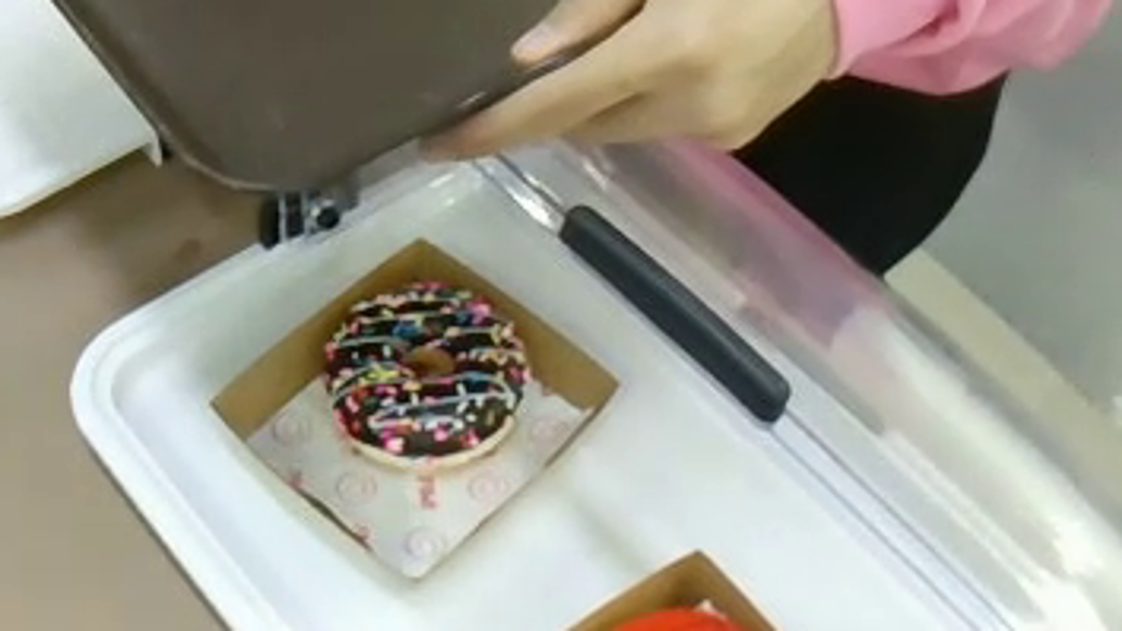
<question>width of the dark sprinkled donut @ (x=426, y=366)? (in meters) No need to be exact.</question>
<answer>Approximately 0.09 m.</answer>
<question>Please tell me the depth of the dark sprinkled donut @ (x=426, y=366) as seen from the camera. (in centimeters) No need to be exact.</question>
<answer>Depth: 52 cm.</answer>
